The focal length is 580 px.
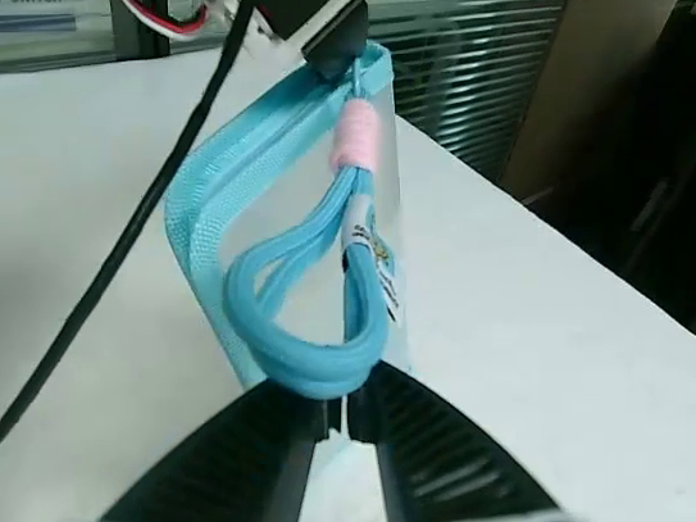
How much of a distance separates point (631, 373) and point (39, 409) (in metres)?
0.385

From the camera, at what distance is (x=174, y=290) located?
39.9 cm

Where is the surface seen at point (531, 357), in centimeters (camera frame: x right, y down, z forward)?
(13.2, 6.9, 40.7)

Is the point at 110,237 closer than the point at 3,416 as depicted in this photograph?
No

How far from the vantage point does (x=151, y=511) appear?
0.275 feet

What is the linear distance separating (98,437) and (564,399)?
0.289 m

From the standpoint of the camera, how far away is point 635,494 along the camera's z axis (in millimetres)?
340

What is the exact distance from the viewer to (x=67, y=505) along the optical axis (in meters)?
0.291

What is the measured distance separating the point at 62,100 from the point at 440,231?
0.354m

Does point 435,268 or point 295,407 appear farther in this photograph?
point 435,268

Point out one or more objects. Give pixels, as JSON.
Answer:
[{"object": "pouch", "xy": [280, 190]}, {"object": "blue strap", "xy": [304, 344]}]

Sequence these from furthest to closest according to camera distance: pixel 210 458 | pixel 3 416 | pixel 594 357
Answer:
1. pixel 594 357
2. pixel 3 416
3. pixel 210 458

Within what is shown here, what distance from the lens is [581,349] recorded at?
0.420 m

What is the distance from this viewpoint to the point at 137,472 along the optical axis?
1.008 ft

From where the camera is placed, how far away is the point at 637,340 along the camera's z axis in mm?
437

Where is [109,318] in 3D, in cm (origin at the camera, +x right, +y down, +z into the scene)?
(-15.0, 3.7, 37.4)

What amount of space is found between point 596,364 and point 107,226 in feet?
1.213

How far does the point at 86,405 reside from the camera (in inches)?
13.01
